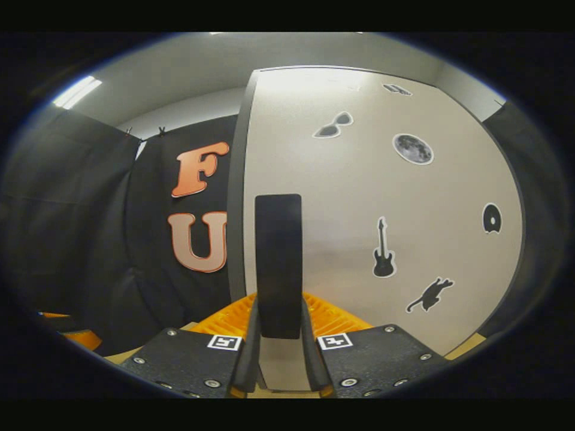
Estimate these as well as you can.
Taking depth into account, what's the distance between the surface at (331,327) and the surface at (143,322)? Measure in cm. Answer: Close to 108.3 centimetres.
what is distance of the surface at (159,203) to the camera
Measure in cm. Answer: The depth is 66.7 centimetres.
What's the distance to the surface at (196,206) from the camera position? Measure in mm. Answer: 680 millimetres from the camera.
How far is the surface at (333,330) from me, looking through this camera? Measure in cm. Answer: About 7.8 centimetres from the camera.
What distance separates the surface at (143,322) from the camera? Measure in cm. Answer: Maybe 53.3 centimetres.
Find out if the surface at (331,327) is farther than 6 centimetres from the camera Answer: Yes
